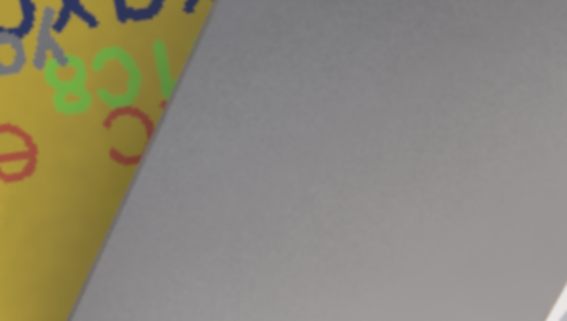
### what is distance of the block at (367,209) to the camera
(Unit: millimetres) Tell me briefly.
Looking through the camera, the block at (367,209) is about 124 millimetres away.

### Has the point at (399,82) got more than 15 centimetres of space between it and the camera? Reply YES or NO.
NO

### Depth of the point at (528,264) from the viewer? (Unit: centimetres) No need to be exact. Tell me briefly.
The point at (528,264) sits 12 centimetres from the camera.

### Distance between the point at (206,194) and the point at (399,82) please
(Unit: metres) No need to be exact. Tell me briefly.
As the crow flies, the point at (206,194) to the point at (399,82) is 0.03 metres.

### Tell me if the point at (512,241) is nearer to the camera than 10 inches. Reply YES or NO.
YES

